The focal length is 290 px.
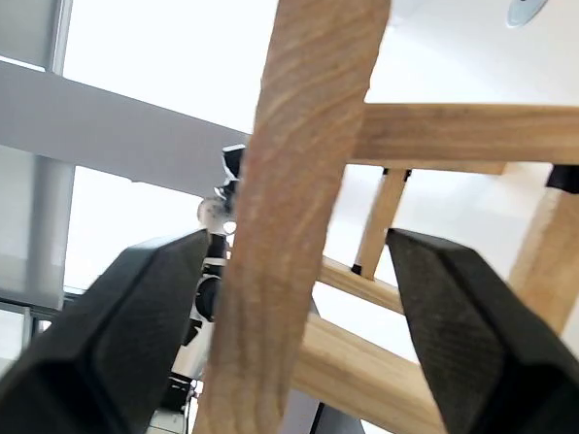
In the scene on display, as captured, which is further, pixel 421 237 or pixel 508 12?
pixel 508 12

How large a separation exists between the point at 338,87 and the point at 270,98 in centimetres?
1.7

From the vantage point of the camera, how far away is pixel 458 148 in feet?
0.310

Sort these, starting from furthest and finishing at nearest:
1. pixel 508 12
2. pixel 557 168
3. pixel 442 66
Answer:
pixel 442 66 > pixel 508 12 > pixel 557 168

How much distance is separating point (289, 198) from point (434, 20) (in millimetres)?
590

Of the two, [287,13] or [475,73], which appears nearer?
[287,13]

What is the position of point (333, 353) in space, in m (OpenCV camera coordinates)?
(0.018, 0.057, 0.121)

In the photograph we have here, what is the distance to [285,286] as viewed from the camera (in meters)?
0.078

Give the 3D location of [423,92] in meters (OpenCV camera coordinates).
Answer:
(0.212, -0.197, 0.479)

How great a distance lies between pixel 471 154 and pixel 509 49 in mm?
329

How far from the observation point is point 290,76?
74mm

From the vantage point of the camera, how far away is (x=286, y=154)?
77 mm

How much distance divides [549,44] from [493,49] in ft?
0.265

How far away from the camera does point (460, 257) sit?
69mm

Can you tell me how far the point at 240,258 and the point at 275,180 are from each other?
2.3 cm

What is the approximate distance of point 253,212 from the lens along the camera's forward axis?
78 millimetres

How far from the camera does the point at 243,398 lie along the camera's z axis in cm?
7.9

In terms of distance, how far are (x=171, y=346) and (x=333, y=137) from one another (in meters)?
0.066

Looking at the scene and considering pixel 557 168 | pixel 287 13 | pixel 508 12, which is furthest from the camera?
pixel 508 12

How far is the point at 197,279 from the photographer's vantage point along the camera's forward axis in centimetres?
8.9

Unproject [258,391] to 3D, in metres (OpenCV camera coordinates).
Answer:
(-0.008, 0.048, 0.079)

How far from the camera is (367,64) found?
0.074m

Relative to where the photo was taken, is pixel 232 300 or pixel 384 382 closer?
pixel 232 300
